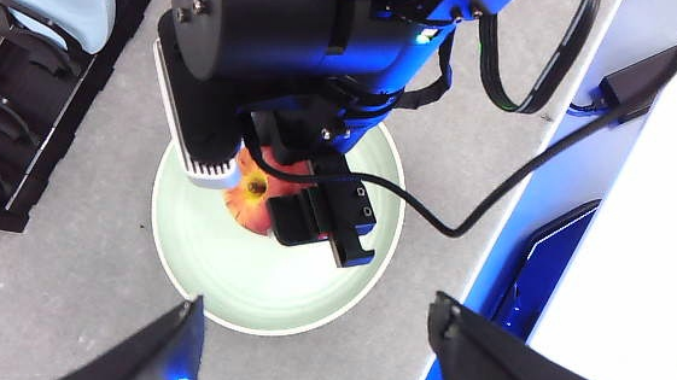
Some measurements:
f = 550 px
Along the gripper's pointing direction, how far is the fingertip plane from the plate at pixel (264, 287)? Use cm.
Answer: 25.8 centimeters.
How far across, left or right, is the plate at pixel (264, 287) from the jaws? Use cm.
Answer: Left 4.1 centimeters.
